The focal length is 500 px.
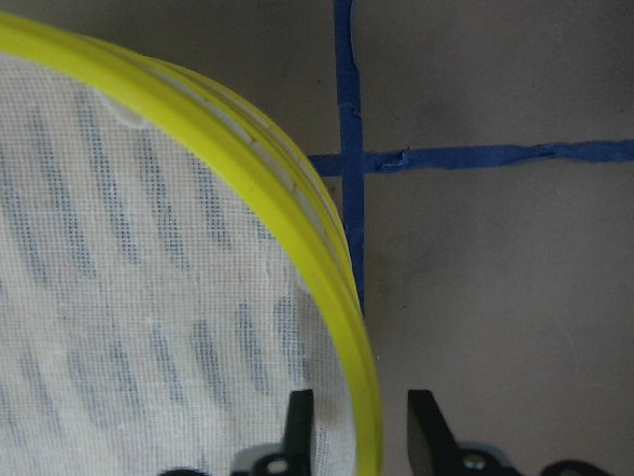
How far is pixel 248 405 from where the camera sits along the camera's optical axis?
0.531 ft

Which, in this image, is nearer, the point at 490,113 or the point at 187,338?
the point at 187,338

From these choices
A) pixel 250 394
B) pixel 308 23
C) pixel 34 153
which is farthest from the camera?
pixel 308 23

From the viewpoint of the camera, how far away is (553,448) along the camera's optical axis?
27.1cm

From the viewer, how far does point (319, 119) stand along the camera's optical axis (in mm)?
222

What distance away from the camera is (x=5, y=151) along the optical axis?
13.9cm

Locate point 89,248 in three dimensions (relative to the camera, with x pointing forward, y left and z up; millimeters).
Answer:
(148, 67, -3)

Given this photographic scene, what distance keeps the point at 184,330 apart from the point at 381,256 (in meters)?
0.112

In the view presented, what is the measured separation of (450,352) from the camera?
0.833ft

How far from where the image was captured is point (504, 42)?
21.4 cm

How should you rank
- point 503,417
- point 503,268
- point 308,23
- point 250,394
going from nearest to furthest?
point 250,394 → point 308,23 → point 503,268 → point 503,417

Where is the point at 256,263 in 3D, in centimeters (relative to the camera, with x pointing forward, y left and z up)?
(14.9, 1.8, -0.8)

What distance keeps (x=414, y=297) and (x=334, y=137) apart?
87mm

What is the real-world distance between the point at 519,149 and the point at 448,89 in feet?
0.140

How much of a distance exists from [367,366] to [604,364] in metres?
0.196

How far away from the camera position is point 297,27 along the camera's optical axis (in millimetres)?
212

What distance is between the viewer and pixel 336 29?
0.212 meters

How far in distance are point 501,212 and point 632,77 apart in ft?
0.265

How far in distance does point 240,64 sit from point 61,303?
12.2 cm

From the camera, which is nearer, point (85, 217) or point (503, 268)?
point (85, 217)

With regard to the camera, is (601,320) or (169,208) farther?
(601,320)

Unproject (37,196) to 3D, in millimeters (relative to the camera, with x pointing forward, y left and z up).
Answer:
(143, 80, 12)

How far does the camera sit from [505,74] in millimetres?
218
